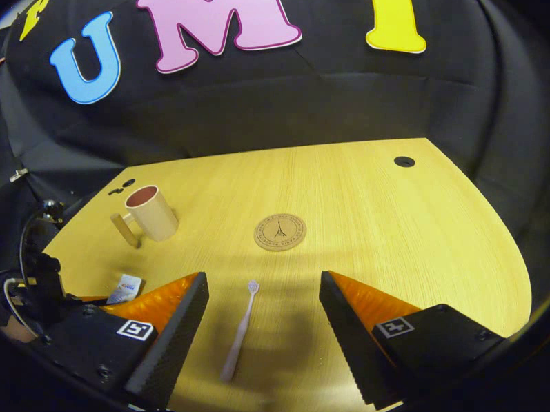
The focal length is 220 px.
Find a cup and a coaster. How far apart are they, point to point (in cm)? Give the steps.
Cup: at (151, 213), depth ≈ 35.7 cm
Coaster: at (280, 231), depth ≈ 35.1 cm
Offset across the image ≈ 22.5 cm
Depth offset = 35.7 - 35.1 = 0.6 cm
Distance = √(offset across the image² + depth offset²) = √(22.5² + 0.6²) = 22.5 cm
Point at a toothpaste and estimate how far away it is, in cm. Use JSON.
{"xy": [125, 286], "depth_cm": 28.8}
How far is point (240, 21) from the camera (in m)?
0.377
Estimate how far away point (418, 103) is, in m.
0.428
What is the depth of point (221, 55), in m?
0.447
